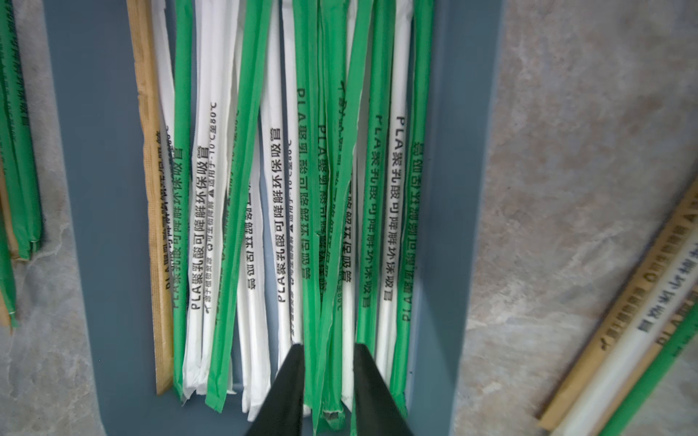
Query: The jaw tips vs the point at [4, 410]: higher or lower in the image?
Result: higher
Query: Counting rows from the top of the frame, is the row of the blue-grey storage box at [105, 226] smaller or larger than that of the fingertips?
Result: smaller
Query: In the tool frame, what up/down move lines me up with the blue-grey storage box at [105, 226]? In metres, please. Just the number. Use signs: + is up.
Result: 0.025
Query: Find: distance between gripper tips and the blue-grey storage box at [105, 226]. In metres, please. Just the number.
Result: 0.142
